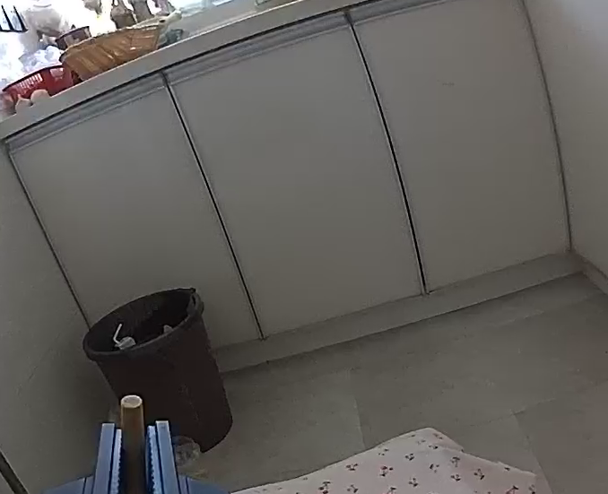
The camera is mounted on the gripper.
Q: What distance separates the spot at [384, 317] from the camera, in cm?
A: 131.8 centimetres, roughly.
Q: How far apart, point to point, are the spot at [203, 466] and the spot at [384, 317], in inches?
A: Somewhere around 21.8 inches.
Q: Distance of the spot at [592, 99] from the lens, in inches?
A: Close to 37.8 inches.
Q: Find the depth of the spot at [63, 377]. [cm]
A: That's 107.6 centimetres.
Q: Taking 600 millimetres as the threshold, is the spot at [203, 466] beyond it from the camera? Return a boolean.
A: True
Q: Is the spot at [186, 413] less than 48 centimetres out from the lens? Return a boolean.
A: False
